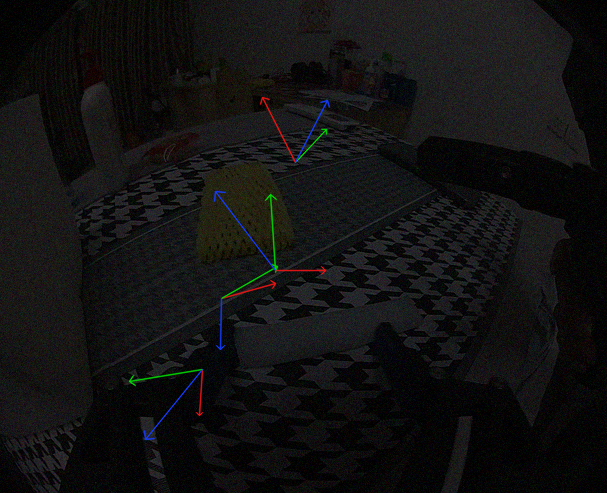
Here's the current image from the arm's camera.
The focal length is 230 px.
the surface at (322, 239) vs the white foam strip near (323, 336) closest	white foam strip near (323, 336)
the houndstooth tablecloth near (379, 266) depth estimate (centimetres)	15.6
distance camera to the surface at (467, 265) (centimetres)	16.5
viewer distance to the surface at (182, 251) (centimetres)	14.9
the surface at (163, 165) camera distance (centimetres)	23.8
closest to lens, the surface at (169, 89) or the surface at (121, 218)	surface at (121, 218)
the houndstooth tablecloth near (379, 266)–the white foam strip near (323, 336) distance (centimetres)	6.8
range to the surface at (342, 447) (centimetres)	8.2
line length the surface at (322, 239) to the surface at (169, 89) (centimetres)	279.1
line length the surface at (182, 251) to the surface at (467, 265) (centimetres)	22.7
